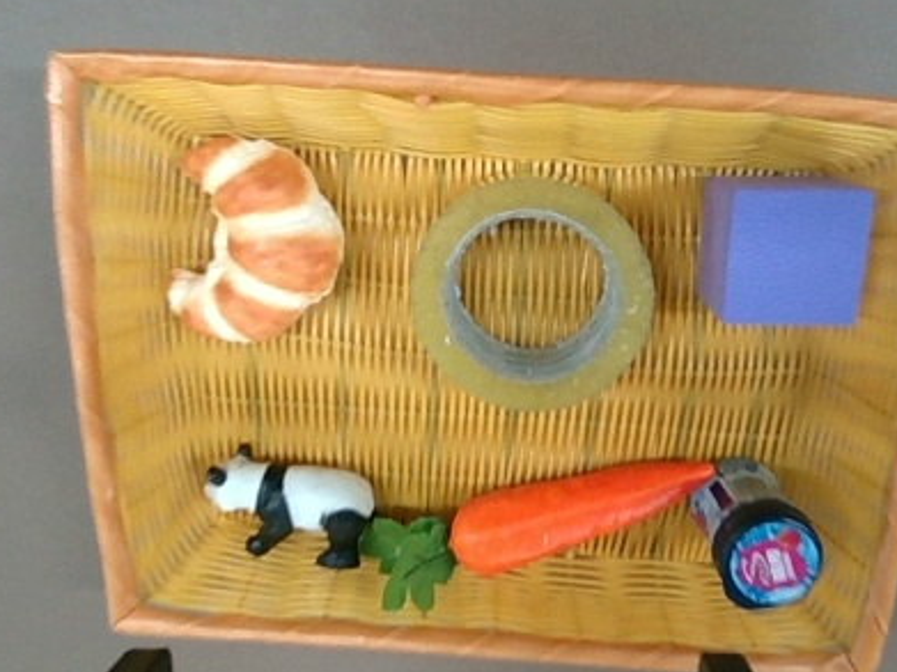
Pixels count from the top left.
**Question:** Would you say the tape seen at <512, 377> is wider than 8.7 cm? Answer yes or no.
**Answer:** Yes.

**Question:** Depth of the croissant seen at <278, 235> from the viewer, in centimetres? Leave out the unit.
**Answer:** 40.5

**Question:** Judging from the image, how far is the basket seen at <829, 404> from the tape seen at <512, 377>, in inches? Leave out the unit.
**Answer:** 6.6

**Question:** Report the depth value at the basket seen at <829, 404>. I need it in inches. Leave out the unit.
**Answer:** 18.0

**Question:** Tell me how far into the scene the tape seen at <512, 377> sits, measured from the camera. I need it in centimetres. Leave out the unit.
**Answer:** 42.5

